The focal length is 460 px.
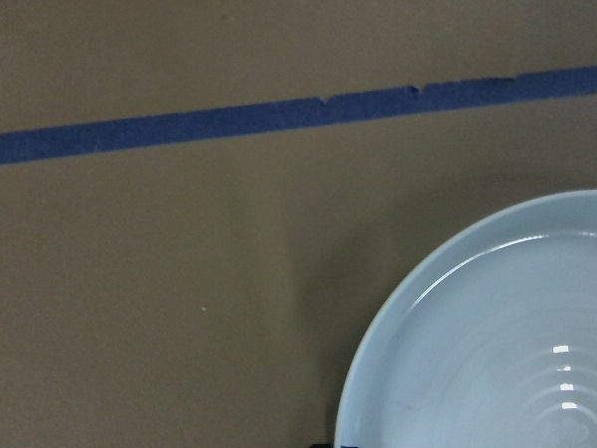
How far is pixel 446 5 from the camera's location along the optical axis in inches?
6.23

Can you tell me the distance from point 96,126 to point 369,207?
0.304 feet

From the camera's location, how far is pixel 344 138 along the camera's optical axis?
0.157 meters

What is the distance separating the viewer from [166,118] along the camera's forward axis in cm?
15.1

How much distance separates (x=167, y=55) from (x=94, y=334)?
9.4cm

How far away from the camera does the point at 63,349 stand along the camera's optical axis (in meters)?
0.151

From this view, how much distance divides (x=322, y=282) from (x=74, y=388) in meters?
0.088

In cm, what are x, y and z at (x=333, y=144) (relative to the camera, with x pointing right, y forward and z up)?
(1.2, 15.6, 2.7)

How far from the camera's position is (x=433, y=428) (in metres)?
0.155

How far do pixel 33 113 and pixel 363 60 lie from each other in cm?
10.8

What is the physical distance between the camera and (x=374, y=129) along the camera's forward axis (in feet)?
0.517

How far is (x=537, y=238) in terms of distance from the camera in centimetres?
15.7

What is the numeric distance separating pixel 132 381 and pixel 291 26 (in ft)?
0.423

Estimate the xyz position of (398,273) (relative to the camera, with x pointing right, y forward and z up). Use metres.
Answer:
(0.035, 0.160, -0.017)

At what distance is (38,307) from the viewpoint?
14.9cm

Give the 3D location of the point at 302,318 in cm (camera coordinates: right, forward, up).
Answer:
(0.1, 15.8, -3.2)

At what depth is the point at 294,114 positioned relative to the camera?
15.5cm

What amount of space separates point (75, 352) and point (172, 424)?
0.040 metres
